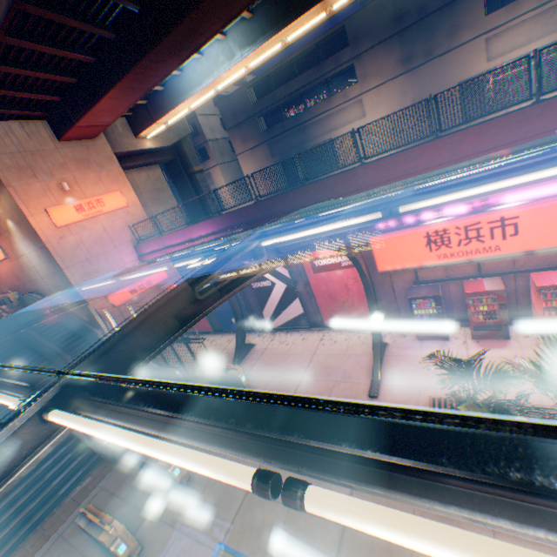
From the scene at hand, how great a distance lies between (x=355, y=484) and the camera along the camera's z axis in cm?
110

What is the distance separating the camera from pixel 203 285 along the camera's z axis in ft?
12.5

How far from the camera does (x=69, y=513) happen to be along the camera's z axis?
988 centimetres

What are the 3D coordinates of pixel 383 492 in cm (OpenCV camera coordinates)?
(39, 80, 104)

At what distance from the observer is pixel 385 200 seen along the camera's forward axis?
395 cm

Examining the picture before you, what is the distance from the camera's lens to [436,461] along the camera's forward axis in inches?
33.7

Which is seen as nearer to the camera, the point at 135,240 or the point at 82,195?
the point at 82,195

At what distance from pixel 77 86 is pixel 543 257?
2054 centimetres

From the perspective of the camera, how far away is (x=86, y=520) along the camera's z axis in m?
8.01

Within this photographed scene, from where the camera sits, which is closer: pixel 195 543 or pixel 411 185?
pixel 411 185

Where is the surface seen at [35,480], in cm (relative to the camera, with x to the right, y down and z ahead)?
(-945, 786, 1082)

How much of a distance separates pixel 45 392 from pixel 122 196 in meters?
19.0

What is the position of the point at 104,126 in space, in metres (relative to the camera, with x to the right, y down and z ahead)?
(-9.97, -8.72, 15.99)

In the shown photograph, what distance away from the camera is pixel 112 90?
1251 centimetres

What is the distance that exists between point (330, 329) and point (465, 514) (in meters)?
13.6

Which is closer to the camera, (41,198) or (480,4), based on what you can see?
(41,198)

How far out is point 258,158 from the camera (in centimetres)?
3372

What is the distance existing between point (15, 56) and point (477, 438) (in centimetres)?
1755

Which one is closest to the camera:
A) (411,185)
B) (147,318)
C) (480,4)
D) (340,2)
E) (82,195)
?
(147,318)

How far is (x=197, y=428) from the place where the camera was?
1.70 metres

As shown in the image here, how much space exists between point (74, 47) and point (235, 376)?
15.1 metres

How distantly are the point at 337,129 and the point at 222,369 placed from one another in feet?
88.4

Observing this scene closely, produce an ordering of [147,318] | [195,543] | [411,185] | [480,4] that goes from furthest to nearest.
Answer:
1. [480,4]
2. [195,543]
3. [411,185]
4. [147,318]
